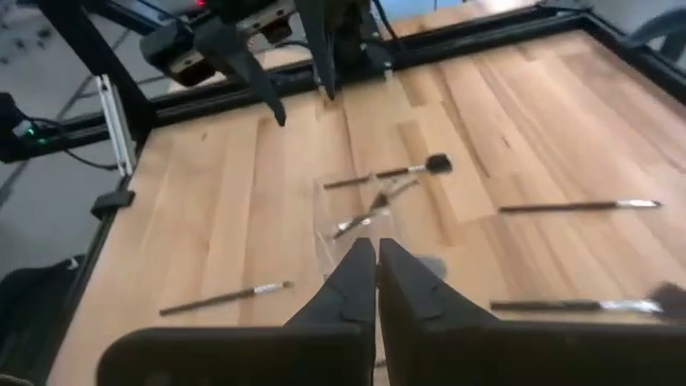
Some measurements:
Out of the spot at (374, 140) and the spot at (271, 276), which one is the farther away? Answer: The spot at (374, 140).
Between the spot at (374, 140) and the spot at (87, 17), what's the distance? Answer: 16.6 inches.
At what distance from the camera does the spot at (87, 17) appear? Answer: 18.3 inches.
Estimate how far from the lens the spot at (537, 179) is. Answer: 14.7 inches.
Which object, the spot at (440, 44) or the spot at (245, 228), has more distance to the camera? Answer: The spot at (440, 44).
